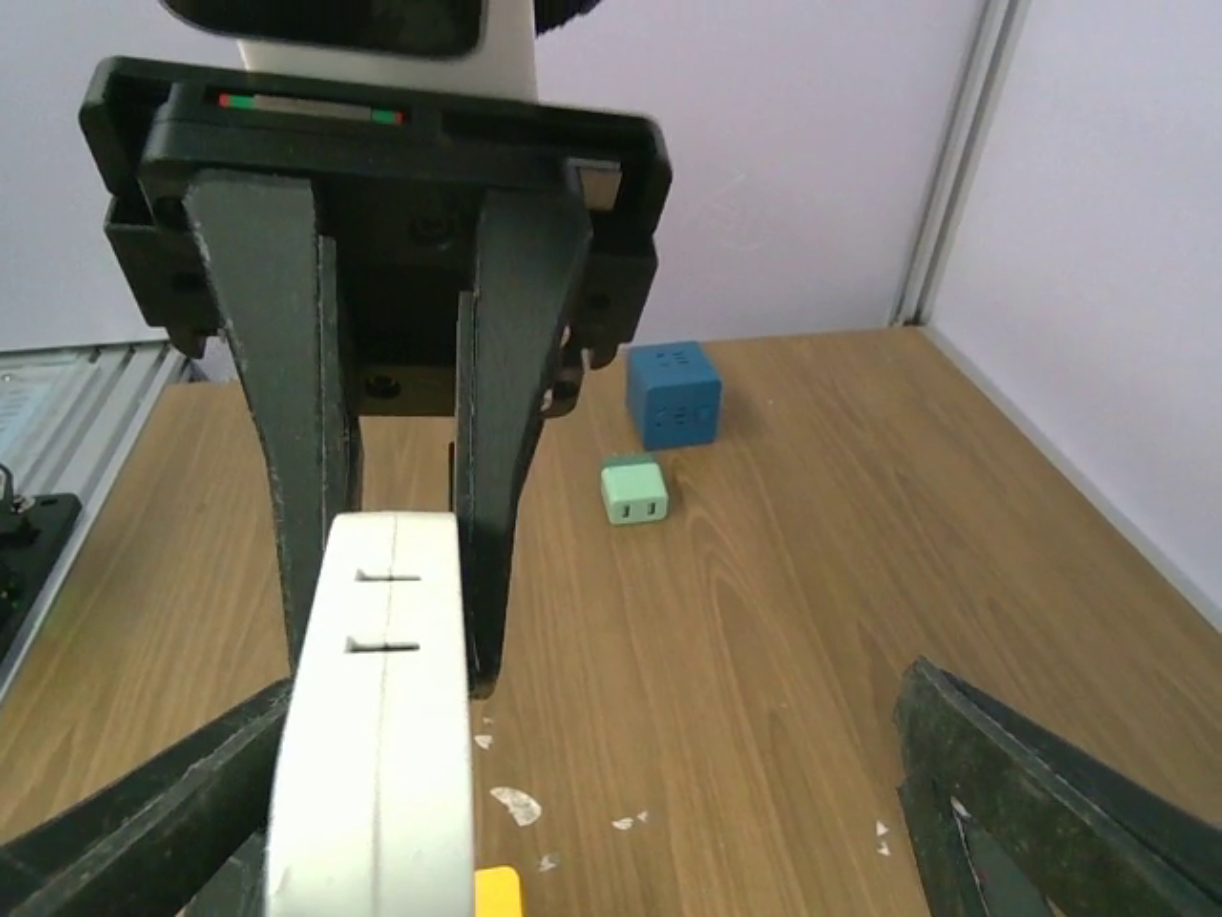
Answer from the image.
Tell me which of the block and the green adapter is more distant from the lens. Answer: green adapter
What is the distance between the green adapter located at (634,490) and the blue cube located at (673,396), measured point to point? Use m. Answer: 0.086
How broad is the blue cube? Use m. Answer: 0.073
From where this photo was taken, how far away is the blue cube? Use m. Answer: 0.552
